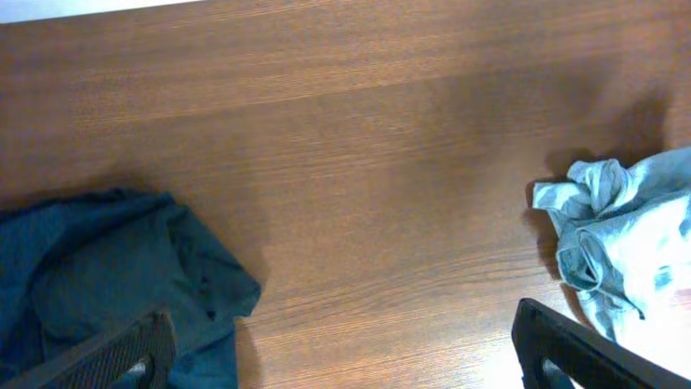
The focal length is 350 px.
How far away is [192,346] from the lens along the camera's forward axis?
348 mm

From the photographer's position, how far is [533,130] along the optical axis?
18.08 inches

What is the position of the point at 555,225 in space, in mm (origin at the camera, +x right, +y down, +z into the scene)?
(263, 38, 440)

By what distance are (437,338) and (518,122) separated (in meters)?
0.295

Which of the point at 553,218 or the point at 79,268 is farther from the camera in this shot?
the point at 553,218

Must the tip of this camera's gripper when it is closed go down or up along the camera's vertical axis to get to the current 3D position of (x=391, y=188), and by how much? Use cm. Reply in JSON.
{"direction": "up", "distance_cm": 4.2}

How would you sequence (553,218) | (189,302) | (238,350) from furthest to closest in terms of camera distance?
(553,218) → (238,350) → (189,302)

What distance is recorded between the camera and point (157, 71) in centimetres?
43.6

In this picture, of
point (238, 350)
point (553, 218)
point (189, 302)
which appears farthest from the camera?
point (553, 218)

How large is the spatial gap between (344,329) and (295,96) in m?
0.291

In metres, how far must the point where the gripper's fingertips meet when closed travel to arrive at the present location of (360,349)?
0.353

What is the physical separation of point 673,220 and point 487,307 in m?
0.237

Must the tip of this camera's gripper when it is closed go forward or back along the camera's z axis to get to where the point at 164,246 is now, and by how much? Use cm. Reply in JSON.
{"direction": "forward", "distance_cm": 22.5}

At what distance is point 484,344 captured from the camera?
0.425 metres

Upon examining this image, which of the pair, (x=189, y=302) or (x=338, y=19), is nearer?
(x=189, y=302)

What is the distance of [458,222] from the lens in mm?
439

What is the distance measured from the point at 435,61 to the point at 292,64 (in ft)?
0.615

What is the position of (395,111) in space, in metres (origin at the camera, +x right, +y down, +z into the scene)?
(0.062, -0.106, 0.449)

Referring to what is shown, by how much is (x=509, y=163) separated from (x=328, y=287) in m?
0.278

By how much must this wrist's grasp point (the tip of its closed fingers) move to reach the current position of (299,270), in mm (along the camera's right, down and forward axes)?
(-56, 57, 325)

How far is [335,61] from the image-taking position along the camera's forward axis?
45.1 cm

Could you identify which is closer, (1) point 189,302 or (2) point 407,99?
(1) point 189,302

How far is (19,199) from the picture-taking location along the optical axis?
0.409 m

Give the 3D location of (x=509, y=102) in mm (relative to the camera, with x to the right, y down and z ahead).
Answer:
(214, -123, 461)

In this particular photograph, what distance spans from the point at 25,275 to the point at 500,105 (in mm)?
584

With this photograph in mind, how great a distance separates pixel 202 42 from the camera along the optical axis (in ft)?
1.456

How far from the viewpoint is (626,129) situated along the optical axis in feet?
1.537
